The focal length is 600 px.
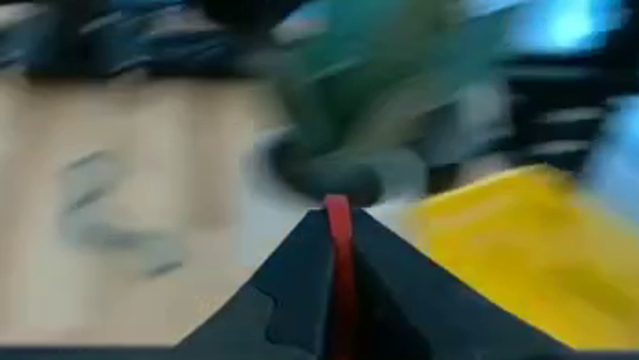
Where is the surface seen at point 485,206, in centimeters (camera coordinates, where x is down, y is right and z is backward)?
(1.6, 10.4, -38.5)

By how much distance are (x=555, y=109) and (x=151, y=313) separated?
0.518 meters

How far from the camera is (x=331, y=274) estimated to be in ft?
0.263

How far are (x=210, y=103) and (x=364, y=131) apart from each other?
28.8cm

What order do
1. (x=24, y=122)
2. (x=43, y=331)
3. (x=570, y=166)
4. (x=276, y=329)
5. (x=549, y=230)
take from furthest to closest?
(x=570, y=166), (x=24, y=122), (x=549, y=230), (x=43, y=331), (x=276, y=329)

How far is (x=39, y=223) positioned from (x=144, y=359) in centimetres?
39.3

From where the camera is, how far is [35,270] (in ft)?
1.162

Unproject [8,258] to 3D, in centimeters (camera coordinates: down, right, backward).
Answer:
(4.8, -19.2, -35.9)

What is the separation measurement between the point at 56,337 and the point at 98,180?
0.476 feet

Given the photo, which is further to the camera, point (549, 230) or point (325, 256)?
point (549, 230)

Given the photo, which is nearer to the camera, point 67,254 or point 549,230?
point 67,254

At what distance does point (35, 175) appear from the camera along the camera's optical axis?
430 millimetres

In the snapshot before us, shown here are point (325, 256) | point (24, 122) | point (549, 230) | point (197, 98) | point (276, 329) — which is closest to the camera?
point (276, 329)

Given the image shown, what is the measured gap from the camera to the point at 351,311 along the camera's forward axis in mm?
93

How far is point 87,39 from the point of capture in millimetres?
543

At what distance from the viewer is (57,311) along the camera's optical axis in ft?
1.091

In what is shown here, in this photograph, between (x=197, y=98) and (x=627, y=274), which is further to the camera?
(x=197, y=98)

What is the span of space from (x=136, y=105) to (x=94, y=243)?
19.0 cm

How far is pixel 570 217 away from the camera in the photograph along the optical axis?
387 millimetres

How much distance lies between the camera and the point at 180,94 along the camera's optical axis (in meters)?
0.568

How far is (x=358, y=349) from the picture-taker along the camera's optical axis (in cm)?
9.2

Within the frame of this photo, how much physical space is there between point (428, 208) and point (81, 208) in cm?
23.4

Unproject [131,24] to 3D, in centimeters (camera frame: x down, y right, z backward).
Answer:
(-14.9, -18.1, -55.4)
